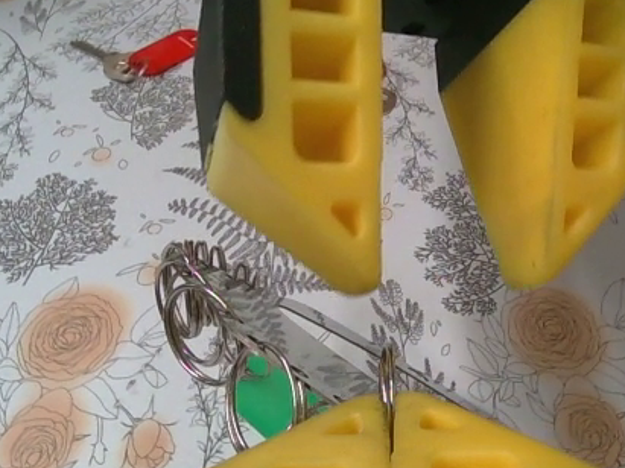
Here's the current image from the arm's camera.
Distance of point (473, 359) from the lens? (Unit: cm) 23.5 cm.
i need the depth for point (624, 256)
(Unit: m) It's roughly 0.259 m from the lens.
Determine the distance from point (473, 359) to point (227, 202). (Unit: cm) Somewhere around 15.8 cm.
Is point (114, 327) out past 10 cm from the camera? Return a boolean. true
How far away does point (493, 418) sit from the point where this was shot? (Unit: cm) It's 22.0 cm away.
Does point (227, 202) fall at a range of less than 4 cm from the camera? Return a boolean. false
